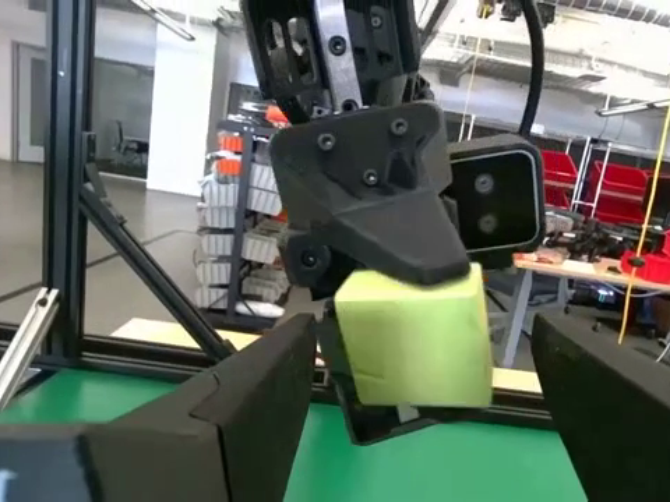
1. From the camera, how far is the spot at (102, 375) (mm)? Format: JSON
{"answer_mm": 570}
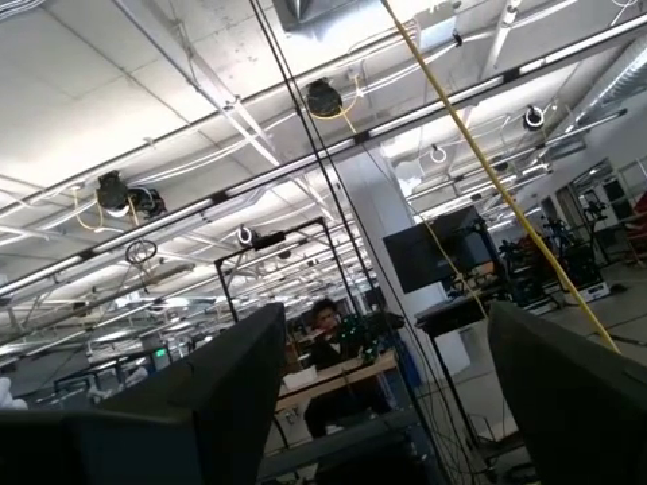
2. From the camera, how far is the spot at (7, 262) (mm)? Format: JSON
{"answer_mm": 4523}
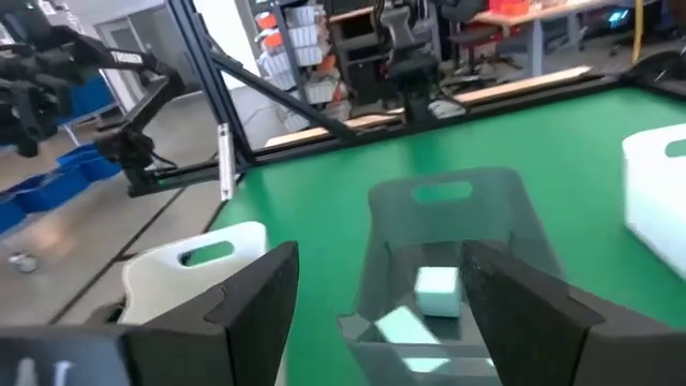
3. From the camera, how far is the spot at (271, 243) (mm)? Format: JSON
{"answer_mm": 451}
